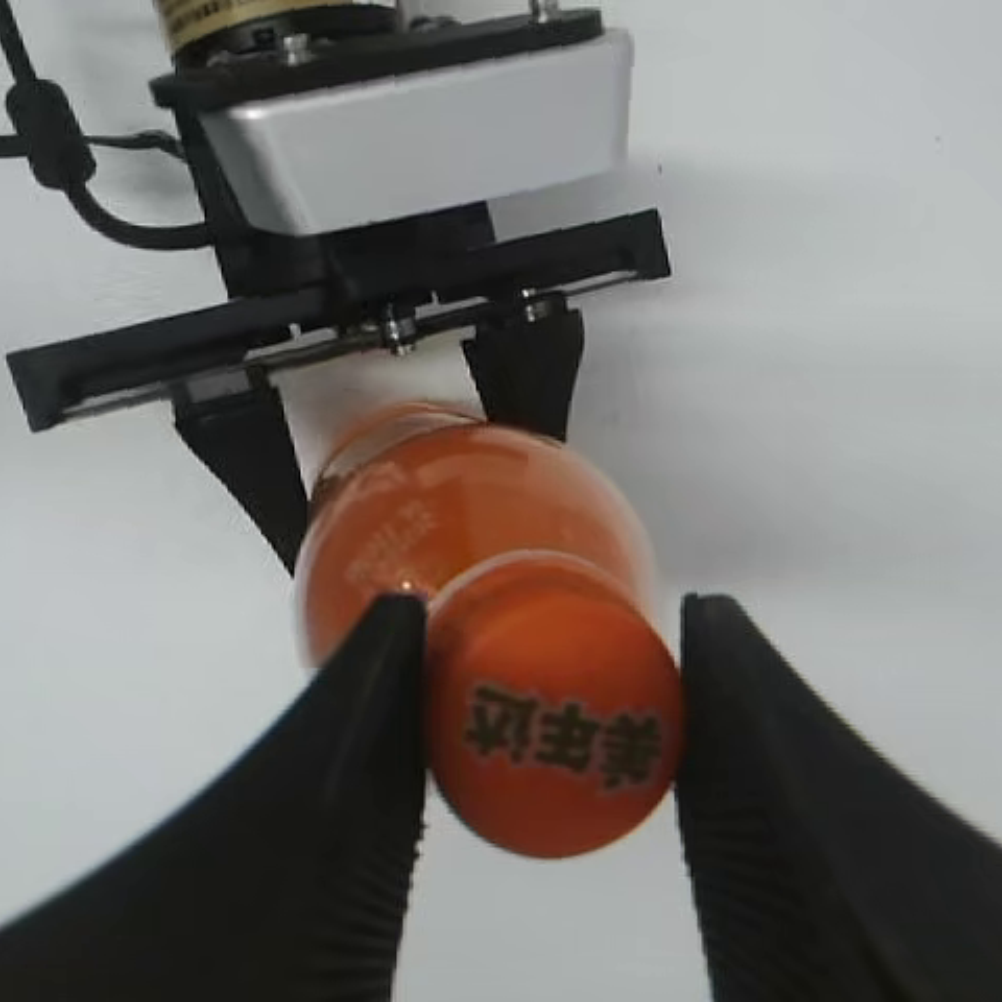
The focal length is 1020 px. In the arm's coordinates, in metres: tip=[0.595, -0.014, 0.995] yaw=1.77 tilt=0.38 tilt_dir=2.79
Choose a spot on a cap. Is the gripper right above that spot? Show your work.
Cap: pixel (552, 727)
Where the gripper would land: (557, 677)
Gap right in the picture: about -0.003 m
Gap up in the picture: about 0.000 m
Picture right, in the arm's axes = (cos(yaw), sin(yaw)) = (cos(1.77), sin(1.77)) = (-0.198, 0.980)
Picture up, in the arm's axes = (-sin(yaw), cos(yaw)) = (-0.980, -0.198)
Move = gap right * picture right + gap up * picture up = -0.003 * (-0.198, 0.980) + 0.000 * (-0.980, -0.198) = (0.001, -0.003) m
Target = tip + move = (0.595, -0.014) + (0.001, -0.003) = (0.596, -0.017) m
Distance to move = sqrt(0.001^2 + (-0.003)^2) = 0.003 m
Lined up (within 0.02 m)? 0.003 < 0.02, so yes
